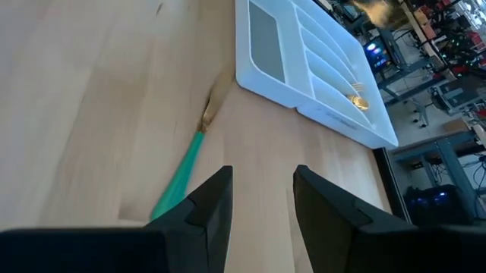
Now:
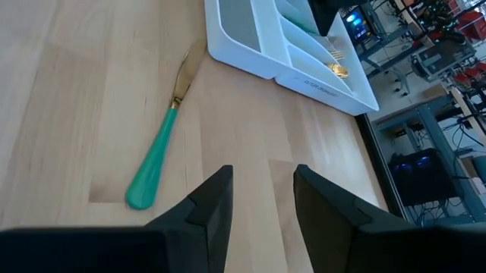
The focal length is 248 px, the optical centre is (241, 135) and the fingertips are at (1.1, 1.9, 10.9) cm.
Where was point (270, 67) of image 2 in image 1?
[293, 97]
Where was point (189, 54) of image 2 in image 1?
[218, 81]
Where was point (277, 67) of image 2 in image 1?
[300, 98]
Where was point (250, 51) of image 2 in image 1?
[275, 82]
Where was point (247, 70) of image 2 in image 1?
[271, 98]
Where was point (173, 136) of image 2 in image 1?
[198, 160]
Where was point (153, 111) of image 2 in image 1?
[181, 134]
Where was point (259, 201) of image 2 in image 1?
[274, 230]
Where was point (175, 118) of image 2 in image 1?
[201, 142]
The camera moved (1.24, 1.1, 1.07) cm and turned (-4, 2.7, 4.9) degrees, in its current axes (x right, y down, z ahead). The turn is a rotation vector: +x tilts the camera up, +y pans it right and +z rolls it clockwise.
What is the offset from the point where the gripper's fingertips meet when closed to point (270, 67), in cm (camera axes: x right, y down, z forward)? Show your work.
Match in image 1: (293, 97)
Lens distortion: small
Corrected for the turn = (293, 97) rotated by (4, -2.7, -4.9) degrees = (277, 76)
Shift in y = 76 - 67 = 9 px, too small to triangulate
Depth ≈ 34.5 cm
Right of the camera = (x - centre x) · depth / focal length = (270 - 241) · 34.5 / 248 = 4.0 cm
Down from the camera = (y - centre y) · depth / focal length = (67 - 135) · 34.5 / 248 = -9.5 cm
From the fingertips = (right, down, depth) - fingertips = (4.0, -9.5, 34.5) - (1.1, 1.9, 10.9) = (2.9, -11.4, 23.6) cm
Between the fingers? no
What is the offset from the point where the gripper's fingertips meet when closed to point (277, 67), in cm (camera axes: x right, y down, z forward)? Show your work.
Match in image 1: (300, 98)
Lens distortion: small
Corrected for the turn = (300, 98) rotated by (4, -2.7, -4.9) degrees = (284, 76)
Shift in y = 76 - 67 = 9 px, too small to triangulate
Depth ≈ 34.5 cm
Right of the camera = (x - centre x) · depth / focal length = (277 - 241) · 34.5 / 248 = 5.0 cm
Down from the camera = (y - centre y) · depth / focal length = (67 - 135) · 34.5 / 248 = -9.5 cm
From the fingertips = (right, down, depth) - fingertips = (5.0, -9.5, 34.5) - (1.1, 1.9, 10.9) = (3.9, -11.4, 23.6) cm
Between the fingers? no
